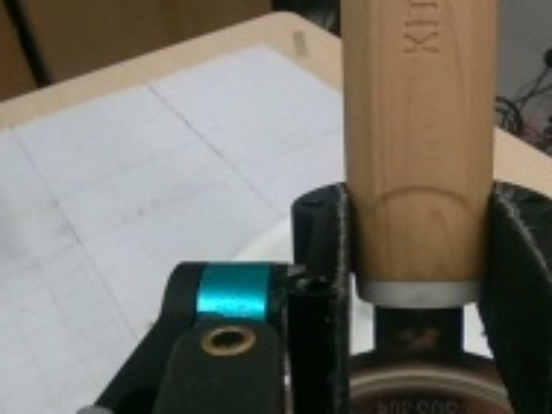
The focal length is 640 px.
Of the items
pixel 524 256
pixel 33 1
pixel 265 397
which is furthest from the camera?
pixel 33 1

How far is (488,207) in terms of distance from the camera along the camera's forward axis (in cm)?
10.0

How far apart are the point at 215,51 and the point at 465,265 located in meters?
0.662

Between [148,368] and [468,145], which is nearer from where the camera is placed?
[148,368]

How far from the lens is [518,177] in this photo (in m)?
0.463

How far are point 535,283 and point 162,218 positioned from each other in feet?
1.356

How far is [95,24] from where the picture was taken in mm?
1927

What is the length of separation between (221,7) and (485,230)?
211.6 centimetres

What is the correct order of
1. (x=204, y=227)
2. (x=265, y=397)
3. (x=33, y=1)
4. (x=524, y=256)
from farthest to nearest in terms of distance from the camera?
1. (x=33, y=1)
2. (x=204, y=227)
3. (x=524, y=256)
4. (x=265, y=397)

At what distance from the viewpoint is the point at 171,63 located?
28.01 inches

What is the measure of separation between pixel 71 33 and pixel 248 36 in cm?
131.5

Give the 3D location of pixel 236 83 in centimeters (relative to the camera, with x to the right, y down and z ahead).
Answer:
(-3.6, -11.9, 62.7)

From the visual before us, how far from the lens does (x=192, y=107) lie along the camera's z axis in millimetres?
600

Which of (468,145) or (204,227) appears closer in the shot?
(468,145)

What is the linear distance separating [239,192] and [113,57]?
1639mm

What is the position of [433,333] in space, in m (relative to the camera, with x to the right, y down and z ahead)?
(0.024, 0.019, 0.096)

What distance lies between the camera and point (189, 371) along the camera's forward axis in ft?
0.205

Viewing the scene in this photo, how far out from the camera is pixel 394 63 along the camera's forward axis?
0.096 meters

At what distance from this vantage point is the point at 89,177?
0.530 m

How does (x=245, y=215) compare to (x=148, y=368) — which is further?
(x=245, y=215)

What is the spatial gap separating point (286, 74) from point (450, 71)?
542 millimetres

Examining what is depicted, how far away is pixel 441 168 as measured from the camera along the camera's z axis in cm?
9.7

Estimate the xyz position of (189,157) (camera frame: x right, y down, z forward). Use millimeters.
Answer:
(-69, -41, 535)
